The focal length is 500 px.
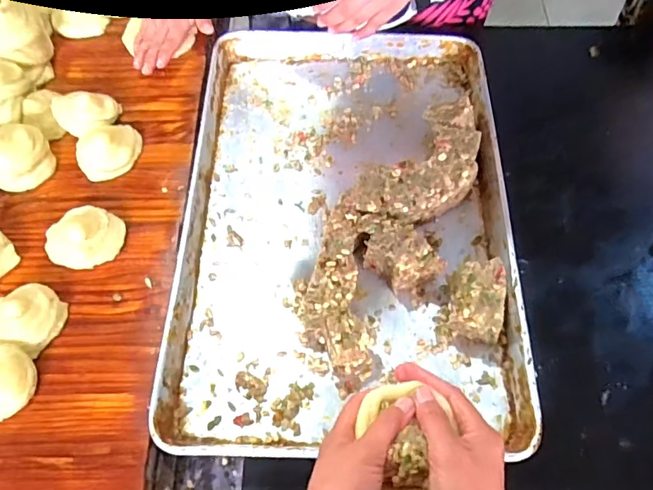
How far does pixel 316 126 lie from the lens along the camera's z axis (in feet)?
2.451

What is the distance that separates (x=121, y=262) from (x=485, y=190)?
1.579 ft

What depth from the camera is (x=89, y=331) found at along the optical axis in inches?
22.58

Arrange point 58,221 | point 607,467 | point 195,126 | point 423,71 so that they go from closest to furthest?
1. point 607,467
2. point 58,221
3. point 195,126
4. point 423,71

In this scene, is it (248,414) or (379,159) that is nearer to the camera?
(248,414)

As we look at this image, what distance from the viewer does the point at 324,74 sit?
78.9cm

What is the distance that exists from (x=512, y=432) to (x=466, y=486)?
24.4 cm

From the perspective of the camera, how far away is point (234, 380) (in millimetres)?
574

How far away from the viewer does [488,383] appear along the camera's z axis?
1.878ft

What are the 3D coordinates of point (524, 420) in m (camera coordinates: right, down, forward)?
(0.211, 0.187, 0.533)

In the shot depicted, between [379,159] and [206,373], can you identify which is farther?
[379,159]

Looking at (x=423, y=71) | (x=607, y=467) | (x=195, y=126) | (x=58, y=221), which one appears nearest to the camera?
(x=607, y=467)

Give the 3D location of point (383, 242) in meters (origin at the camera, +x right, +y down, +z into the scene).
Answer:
(0.068, -0.003, 0.595)

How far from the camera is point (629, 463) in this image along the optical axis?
1.751ft

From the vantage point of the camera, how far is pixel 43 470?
504 millimetres

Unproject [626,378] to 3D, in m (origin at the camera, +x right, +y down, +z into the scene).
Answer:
(0.346, 0.154, 0.577)

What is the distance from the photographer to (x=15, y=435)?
0.525 meters

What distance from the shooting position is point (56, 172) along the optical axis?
68.5cm

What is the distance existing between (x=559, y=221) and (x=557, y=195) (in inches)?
1.65

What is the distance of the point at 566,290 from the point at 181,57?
641 mm

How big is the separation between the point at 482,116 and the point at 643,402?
1.354ft

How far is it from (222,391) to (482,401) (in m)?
0.294

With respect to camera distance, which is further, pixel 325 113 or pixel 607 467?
pixel 325 113
